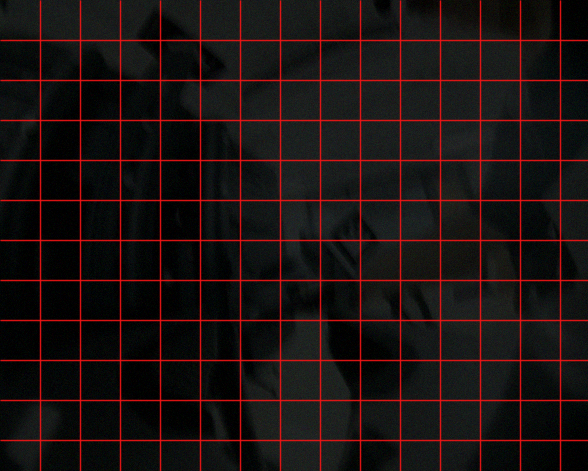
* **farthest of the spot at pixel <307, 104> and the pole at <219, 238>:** The spot at pixel <307, 104>.
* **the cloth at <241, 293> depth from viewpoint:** 18.3cm.
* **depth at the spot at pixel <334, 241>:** 18.6cm.
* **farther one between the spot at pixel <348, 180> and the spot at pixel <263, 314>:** The spot at pixel <348, 180>.
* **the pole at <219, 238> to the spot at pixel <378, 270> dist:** 21.0cm.
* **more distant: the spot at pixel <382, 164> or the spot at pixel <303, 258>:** The spot at pixel <382, 164>.
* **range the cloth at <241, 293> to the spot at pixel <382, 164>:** 365.1cm.
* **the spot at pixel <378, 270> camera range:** 20.9cm.
